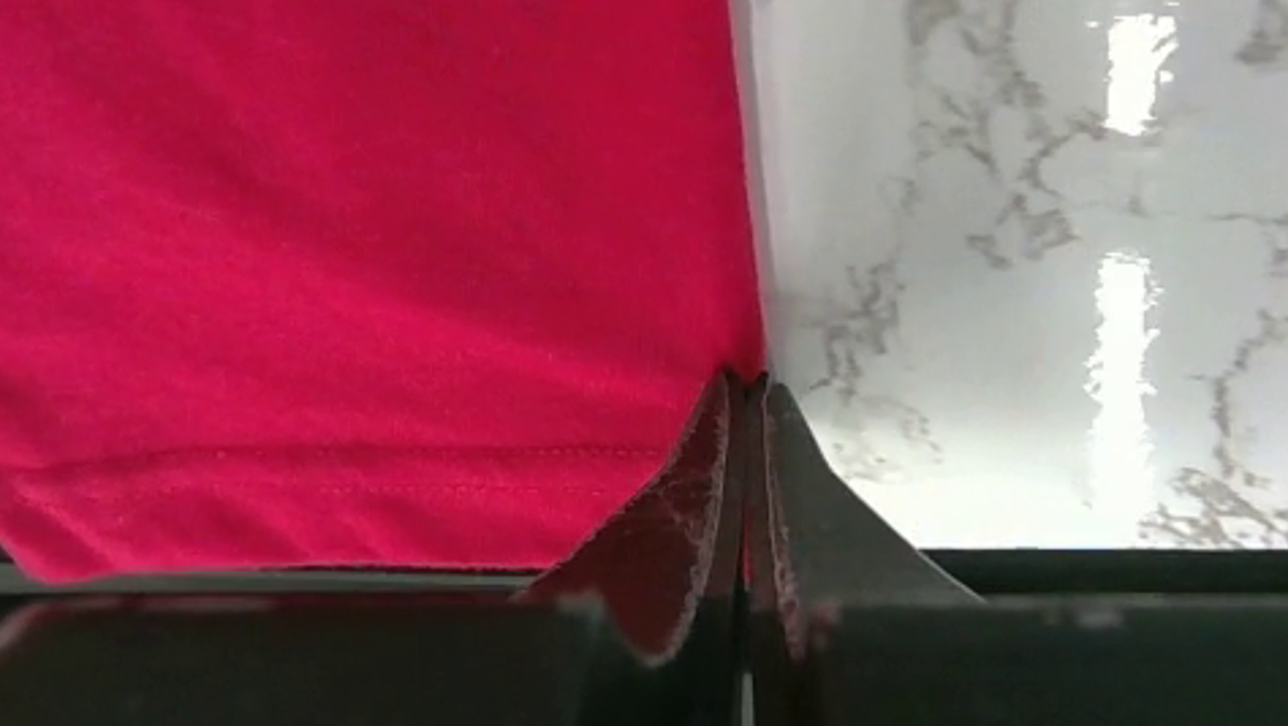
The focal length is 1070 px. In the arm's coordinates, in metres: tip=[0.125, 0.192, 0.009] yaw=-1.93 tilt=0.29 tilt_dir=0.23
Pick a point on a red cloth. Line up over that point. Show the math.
Red cloth: at (322, 208)
Spot straight below the gripper: (749, 396)
Offset right in the picture ≈ -0.055 m
Offset up in the picture ≈ 0.028 m
Picture right, in the arm's axes = (cos(yaw), sin(yaw)) = (cos(-1.93), sin(-1.93)) = (-0.352, -0.936)
Picture up, in the arm's axes = (-sin(yaw), cos(yaw)) = (0.936, -0.352)
Move = offset right × picture right + offset up × picture up = -0.055 × (-0.352, -0.936) + 0.028 × (0.936, -0.352) = (0.046, 0.042) m
New position = tip + move = (0.125, 0.192) + (0.046, 0.042) = (0.171, 0.234) m
Length of the move = √(0.046² + 0.042²) = 0.062 m
Lined up already (within 0.02 m)? 0.062 ≥ 0.02, so no
